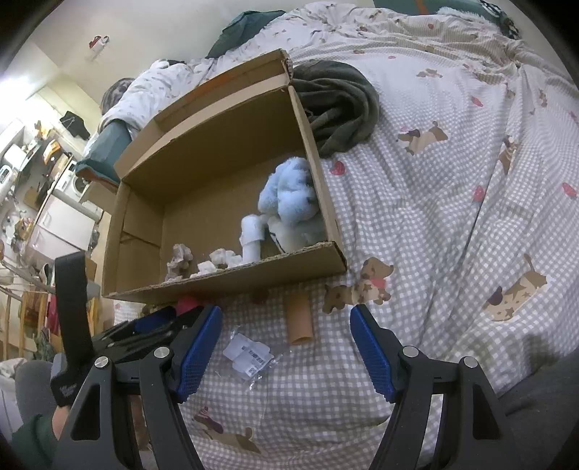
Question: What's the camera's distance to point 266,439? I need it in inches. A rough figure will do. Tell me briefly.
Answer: Around 6 inches.

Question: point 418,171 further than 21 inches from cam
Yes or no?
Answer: No.

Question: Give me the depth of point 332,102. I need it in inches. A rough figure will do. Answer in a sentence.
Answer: It's about 10 inches away.

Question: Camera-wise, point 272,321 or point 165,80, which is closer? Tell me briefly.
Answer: Point 272,321, I think.

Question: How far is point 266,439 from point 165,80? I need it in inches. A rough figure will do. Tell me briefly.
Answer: Roughly 54 inches.

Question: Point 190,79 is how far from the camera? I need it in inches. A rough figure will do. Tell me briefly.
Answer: About 30 inches from the camera.

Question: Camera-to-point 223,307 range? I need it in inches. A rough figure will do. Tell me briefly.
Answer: Estimated at 10 inches.

